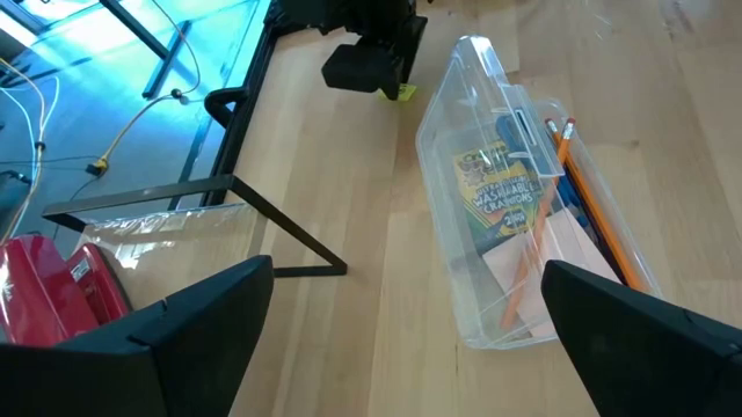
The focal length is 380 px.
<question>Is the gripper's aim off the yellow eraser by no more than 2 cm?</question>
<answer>No.</answer>
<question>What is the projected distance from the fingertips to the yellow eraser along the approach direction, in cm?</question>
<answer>40.5 cm.</answer>
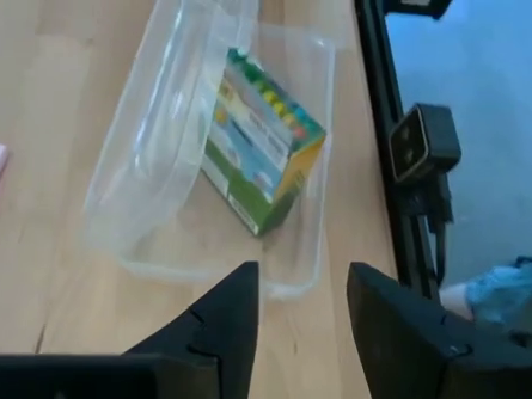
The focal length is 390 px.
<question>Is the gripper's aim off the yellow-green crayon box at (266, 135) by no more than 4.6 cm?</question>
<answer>Yes.</answer>
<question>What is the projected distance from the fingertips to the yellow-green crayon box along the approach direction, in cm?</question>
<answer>10.3 cm.</answer>
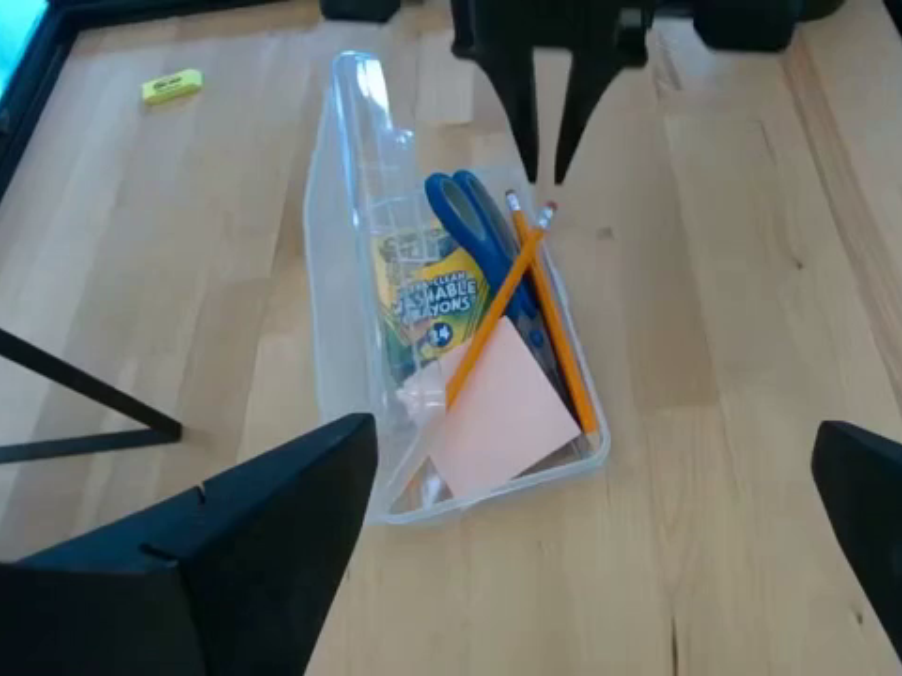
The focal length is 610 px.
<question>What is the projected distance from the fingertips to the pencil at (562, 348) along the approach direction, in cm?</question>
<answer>23.8 cm.</answer>
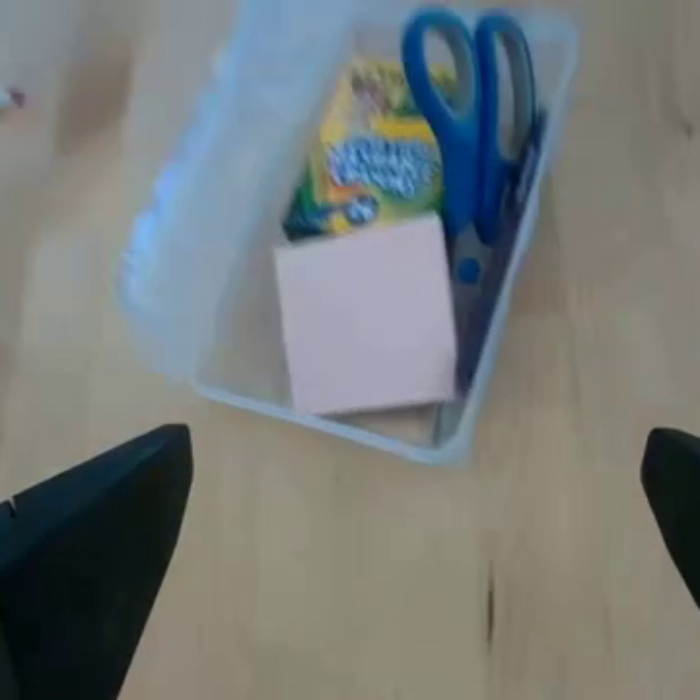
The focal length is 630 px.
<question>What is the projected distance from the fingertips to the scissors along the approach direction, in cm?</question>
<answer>18.1 cm.</answer>
